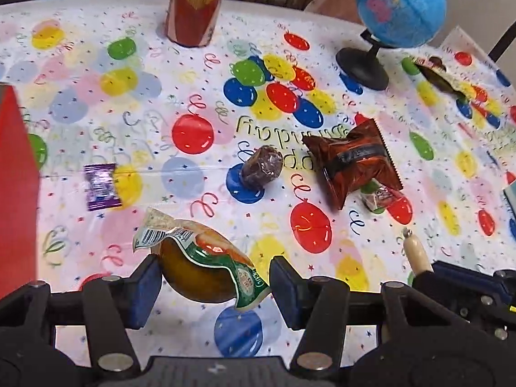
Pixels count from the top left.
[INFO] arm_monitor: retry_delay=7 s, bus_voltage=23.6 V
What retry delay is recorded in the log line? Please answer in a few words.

7 s

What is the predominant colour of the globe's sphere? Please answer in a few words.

Light blue.

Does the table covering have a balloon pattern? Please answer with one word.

Yes

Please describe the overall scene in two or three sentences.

A black two-fingered gripper reaches over a table covered with a white cloth printed with colourful balloons. An orange-brown item with a green and white wrapper lies between its fingers, and several small wrapped items are scattered beyond it. A small globe on a black stand is visible near the top of the view.

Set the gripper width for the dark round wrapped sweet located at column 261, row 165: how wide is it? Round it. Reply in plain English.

In reality, the dark round wrapped sweet located at column 261, row 165 is 3 centimeters wide.

